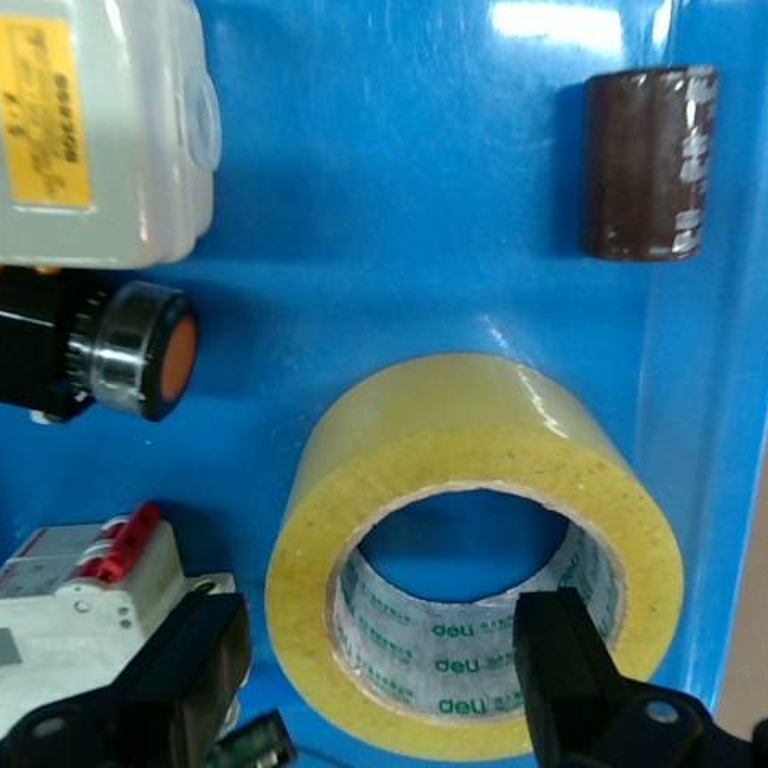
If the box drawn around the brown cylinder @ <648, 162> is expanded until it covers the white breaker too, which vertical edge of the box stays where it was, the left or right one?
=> Right
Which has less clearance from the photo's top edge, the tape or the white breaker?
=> The tape
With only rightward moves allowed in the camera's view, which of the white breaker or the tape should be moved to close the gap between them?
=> The white breaker
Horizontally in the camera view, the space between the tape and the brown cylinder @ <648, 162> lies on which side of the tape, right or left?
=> Right
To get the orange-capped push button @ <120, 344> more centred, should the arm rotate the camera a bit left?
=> Yes
